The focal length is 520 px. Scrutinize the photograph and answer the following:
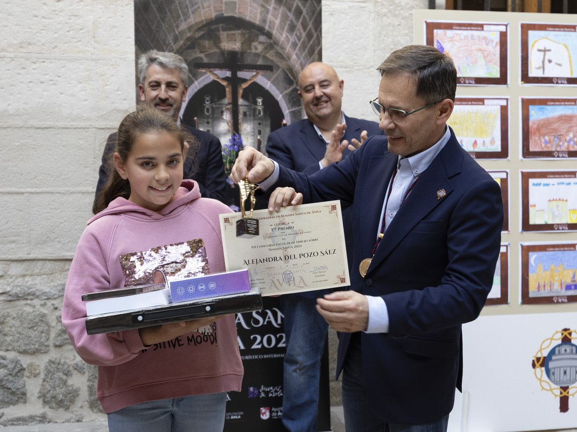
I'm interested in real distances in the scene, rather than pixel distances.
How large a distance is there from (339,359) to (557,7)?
3399 millimetres

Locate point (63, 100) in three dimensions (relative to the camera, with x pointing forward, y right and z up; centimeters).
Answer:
(348, -152, 78)

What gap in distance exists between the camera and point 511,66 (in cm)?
337

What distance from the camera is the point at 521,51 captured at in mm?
3364

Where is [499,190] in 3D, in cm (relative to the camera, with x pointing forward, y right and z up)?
(164, 66, 8)

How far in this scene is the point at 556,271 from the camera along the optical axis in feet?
11.4

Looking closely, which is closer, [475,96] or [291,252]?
[291,252]

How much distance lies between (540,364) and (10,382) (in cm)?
353

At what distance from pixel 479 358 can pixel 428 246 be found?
2.07 meters

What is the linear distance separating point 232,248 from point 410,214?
0.57 metres

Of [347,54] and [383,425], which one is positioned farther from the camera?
[347,54]

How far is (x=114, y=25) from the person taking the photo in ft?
11.5

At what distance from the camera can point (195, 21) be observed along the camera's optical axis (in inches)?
140

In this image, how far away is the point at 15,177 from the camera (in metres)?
3.47

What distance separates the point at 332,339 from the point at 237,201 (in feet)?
3.99

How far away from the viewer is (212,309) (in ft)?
4.57

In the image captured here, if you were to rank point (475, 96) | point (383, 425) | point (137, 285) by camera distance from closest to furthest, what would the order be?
point (137, 285), point (383, 425), point (475, 96)

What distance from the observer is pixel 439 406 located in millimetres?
1721

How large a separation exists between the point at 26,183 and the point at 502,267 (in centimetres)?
322

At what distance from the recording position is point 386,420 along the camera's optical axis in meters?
1.72

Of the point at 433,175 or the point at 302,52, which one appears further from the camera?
the point at 302,52

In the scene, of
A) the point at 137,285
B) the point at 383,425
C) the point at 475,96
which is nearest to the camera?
the point at 137,285

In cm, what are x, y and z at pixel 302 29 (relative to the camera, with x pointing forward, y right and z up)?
(369, 10, 132)
